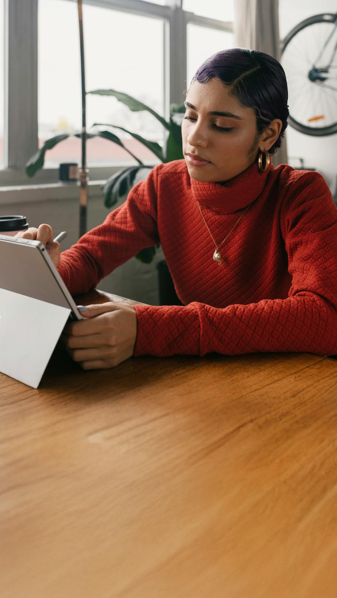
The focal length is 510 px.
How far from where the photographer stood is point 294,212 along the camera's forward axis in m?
1.03

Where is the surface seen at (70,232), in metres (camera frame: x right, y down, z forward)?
(-0.43, -0.29, 2.22)

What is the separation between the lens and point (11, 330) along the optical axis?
0.76 metres

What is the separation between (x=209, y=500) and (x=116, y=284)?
2.08 metres

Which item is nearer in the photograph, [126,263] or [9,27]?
[9,27]

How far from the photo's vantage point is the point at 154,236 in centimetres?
138

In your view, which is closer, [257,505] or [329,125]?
[257,505]

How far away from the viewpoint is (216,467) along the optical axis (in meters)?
0.53

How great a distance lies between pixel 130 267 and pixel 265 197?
4.83ft

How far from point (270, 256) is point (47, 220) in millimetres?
1258

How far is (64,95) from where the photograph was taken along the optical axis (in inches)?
89.0

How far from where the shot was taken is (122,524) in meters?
0.44

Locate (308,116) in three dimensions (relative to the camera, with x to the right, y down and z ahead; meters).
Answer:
(0.95, -1.24, 3.43)

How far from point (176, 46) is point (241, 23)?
370 millimetres

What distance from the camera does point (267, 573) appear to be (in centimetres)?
40

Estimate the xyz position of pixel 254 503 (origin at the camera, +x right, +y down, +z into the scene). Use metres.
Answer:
(0.08, 0.19, 0.47)

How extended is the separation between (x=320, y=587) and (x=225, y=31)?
319cm

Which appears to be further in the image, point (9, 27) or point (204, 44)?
point (204, 44)

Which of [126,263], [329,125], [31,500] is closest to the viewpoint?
[31,500]

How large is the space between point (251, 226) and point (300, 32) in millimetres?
2743

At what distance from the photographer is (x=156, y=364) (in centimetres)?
78

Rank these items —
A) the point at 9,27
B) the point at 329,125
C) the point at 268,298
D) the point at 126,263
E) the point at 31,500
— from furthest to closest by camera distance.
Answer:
the point at 329,125 > the point at 126,263 > the point at 9,27 > the point at 268,298 > the point at 31,500

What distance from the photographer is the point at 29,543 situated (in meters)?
0.42
